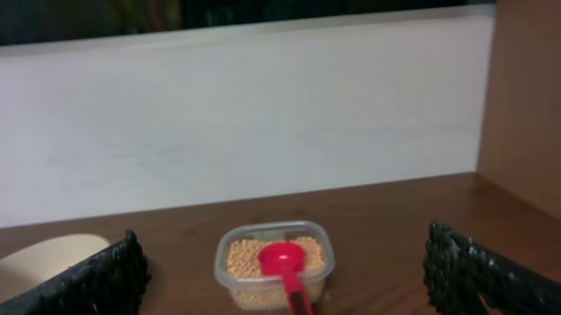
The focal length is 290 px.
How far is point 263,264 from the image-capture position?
37.3cm

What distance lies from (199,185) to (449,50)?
2.036 feet

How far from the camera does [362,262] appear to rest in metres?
0.46

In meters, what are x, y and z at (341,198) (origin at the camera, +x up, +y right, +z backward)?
(-0.096, 0.145, -0.647)

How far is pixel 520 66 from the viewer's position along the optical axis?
1.835ft

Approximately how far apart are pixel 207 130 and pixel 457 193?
56.4cm

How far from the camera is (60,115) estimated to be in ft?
1.85

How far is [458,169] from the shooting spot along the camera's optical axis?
27.86 inches

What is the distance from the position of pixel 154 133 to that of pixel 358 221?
0.45 m

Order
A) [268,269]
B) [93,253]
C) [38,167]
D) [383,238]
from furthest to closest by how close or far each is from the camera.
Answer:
[38,167] → [383,238] → [93,253] → [268,269]

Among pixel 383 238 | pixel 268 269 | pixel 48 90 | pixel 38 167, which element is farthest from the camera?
pixel 38 167

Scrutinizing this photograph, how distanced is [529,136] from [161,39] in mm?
743

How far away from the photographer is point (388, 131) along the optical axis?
0.65 meters

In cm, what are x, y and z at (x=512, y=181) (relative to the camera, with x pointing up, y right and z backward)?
(-5.6, 51.0, -61.2)

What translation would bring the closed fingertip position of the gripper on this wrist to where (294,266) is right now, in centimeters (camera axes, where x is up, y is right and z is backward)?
(-10.7, 2.2, -26.9)

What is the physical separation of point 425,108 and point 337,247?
38.0 centimetres

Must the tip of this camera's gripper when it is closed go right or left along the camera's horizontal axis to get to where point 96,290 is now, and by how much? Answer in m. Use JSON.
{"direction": "left", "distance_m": 0.049}

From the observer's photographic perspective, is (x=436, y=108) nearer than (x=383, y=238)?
No

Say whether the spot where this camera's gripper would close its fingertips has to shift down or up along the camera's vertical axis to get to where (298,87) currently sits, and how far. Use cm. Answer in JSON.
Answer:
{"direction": "up", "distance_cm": 17.7}

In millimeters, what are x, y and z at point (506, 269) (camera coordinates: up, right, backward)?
(-25, 50, -62)

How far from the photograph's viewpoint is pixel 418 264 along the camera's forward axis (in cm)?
44.5

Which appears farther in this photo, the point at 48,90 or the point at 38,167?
the point at 38,167

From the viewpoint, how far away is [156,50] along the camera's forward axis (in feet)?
1.77

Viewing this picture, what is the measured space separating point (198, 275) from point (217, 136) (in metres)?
0.28

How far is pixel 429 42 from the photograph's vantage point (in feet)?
1.94

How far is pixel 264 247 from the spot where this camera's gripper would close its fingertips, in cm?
36.0

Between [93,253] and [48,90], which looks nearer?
[93,253]
